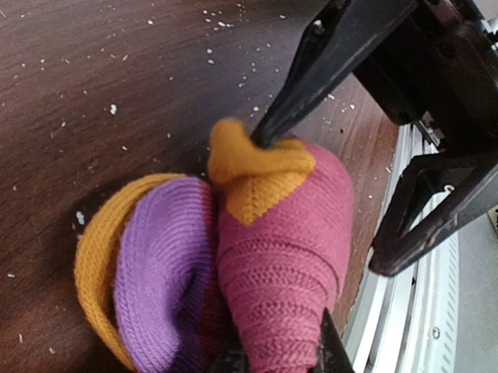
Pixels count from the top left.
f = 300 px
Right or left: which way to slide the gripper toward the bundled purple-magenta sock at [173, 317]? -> left
